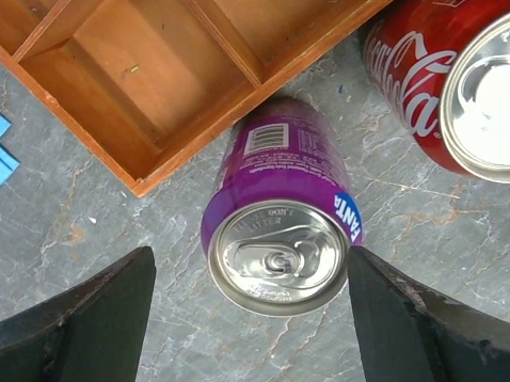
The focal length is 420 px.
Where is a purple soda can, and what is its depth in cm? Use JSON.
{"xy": [281, 208], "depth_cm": 14.5}
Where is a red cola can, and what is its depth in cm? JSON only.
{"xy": [414, 91], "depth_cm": 13.4}
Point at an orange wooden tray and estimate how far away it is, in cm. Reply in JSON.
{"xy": [174, 48], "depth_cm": 22.7}
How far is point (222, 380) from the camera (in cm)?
35.9
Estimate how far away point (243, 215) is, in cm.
14.6
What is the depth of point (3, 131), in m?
0.258
